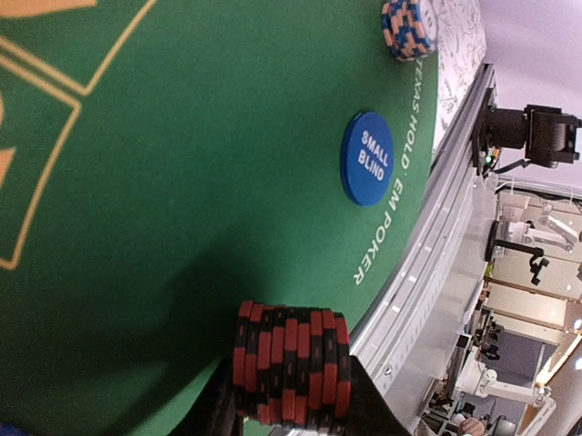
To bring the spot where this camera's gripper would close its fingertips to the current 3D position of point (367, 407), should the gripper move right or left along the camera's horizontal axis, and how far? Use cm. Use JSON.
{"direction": "right", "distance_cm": 1.8}

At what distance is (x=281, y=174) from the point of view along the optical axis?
0.368 feet

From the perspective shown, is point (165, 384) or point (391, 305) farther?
point (391, 305)

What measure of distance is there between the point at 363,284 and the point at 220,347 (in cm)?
9.8

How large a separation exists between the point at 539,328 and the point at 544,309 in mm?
315

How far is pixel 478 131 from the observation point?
36.3 cm

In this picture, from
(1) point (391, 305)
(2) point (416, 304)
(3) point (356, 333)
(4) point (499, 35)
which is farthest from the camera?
(4) point (499, 35)

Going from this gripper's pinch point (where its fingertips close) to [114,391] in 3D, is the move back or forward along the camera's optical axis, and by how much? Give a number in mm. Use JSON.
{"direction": "back", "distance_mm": 19}

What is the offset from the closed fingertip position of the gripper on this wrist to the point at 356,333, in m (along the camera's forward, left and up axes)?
(0.095, -0.044, -0.026)

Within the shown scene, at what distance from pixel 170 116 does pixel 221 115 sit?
0.017 m

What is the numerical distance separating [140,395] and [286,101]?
0.114 meters

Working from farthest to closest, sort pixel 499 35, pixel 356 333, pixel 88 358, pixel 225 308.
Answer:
pixel 499 35
pixel 356 333
pixel 225 308
pixel 88 358

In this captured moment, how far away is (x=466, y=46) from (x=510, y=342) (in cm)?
361.4

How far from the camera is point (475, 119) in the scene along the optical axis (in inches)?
14.09

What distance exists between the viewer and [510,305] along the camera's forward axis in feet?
12.687

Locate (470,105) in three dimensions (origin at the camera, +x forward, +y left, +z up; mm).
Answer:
(340, -237, 141)

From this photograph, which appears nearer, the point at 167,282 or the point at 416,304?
the point at 167,282

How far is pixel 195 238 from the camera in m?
0.090

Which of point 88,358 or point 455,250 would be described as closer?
point 88,358

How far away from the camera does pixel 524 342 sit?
2.510m

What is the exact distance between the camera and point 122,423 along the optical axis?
76mm

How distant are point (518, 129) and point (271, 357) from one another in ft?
1.536

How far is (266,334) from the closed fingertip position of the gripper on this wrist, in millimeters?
26

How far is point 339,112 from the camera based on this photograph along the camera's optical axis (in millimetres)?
132

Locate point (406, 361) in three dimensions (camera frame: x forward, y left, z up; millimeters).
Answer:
(282, -123, -154)

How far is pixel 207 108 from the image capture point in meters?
0.086

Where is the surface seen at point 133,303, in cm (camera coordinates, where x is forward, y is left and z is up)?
(7.8, 4.4, -2.5)
